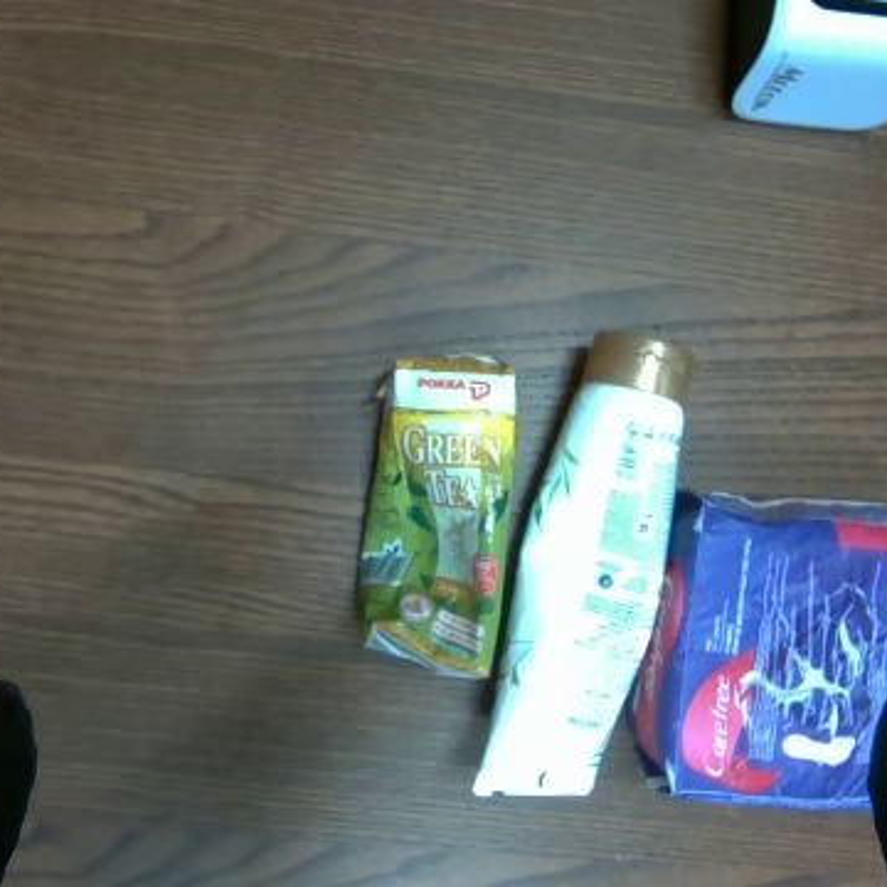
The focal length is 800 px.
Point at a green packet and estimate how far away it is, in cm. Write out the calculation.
Pixel: (439, 516)
Opposite edges: (424, 663), (452, 359)
Size in the image = sqrt((452 - 424)**2 + (663 - 359)**2) = 305 px
True size ~ 12.8 cm
Distance = focal length * true size / size in the image = 800 * 12.8 / 305 = 33.6 cm
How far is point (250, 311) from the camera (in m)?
0.385
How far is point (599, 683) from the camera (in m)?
0.345
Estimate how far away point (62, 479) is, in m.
0.370
